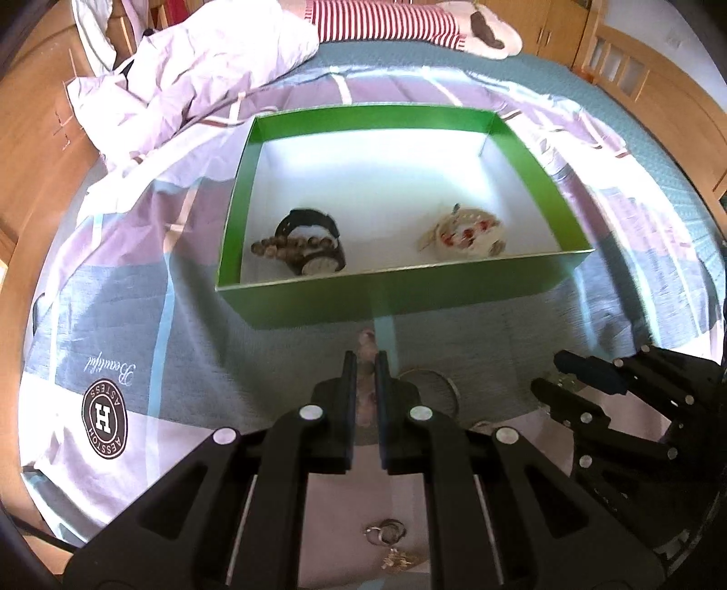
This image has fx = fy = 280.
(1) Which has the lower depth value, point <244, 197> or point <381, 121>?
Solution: Point <244, 197>.
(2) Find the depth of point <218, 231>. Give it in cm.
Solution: 25.4cm.
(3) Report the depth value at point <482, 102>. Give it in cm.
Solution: 40.5cm.
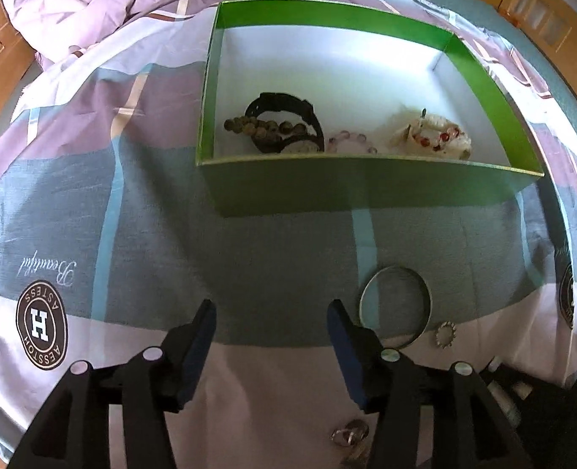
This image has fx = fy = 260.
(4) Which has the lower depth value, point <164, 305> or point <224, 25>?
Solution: Point <164, 305>.
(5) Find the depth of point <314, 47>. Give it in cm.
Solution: 23.5cm.
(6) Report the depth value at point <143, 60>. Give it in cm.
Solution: 22.8cm.
